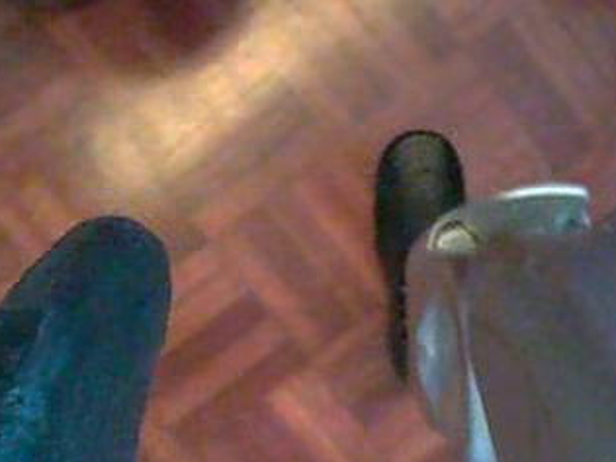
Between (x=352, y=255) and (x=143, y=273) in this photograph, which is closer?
(x=143, y=273)

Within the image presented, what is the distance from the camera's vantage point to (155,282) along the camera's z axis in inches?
3.72

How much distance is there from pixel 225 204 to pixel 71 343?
21.59 inches

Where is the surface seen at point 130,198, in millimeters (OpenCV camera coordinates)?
(-137, -25, 622)

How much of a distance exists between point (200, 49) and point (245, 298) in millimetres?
195

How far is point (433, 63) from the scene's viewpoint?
60.0 cm

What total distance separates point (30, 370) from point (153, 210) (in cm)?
56.4

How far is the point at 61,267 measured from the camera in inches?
3.29

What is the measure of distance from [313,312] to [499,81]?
0.757ft

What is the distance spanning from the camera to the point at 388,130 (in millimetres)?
607

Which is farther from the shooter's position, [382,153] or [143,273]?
[382,153]

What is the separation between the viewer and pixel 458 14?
23.42 inches

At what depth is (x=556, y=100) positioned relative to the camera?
59.8 cm

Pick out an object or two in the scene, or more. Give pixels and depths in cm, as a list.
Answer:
- parquet floor (249,42): 60.4 cm

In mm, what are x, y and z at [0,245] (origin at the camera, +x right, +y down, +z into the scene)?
(-238, 11, 632)

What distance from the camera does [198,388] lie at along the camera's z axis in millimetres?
631

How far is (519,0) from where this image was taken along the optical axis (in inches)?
23.29
